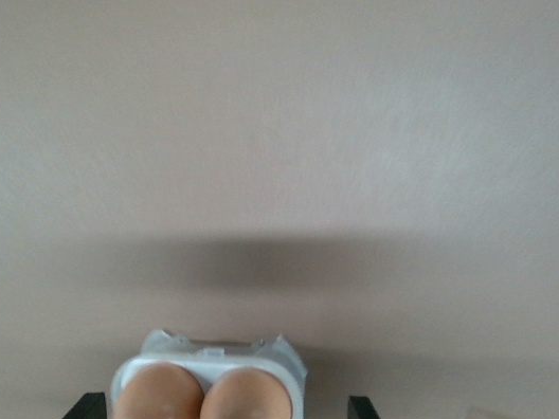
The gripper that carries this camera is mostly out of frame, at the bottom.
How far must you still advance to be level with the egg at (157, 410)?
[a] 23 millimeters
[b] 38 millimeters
a
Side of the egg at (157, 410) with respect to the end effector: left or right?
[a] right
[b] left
b
